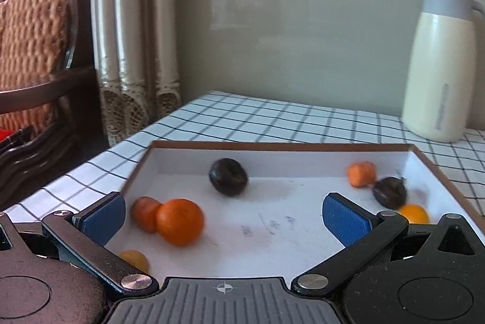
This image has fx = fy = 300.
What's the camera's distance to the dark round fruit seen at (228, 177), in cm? 31.8 cm
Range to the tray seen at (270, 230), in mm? 269 mm
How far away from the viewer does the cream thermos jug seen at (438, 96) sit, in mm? 404 mm
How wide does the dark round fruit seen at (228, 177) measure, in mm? 44 mm
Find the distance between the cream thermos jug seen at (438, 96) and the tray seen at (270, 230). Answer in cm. 36.8 cm
